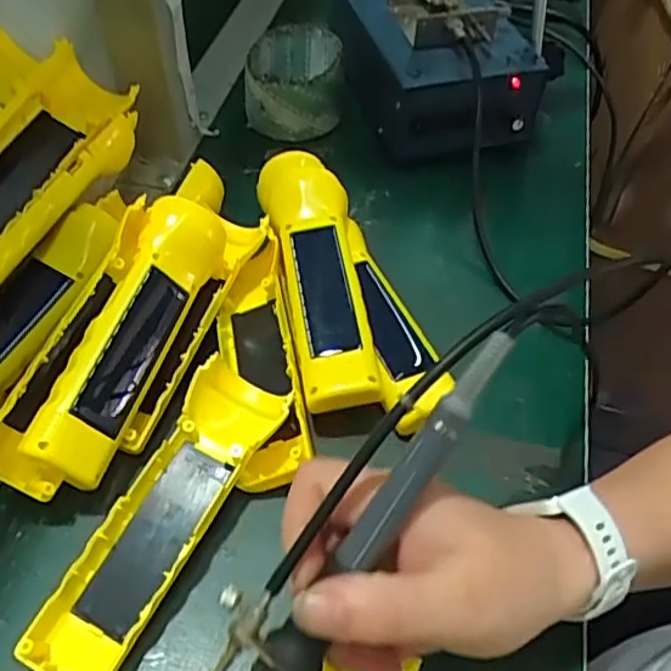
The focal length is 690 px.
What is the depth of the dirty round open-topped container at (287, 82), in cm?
55.2
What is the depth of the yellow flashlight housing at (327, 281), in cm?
42.0
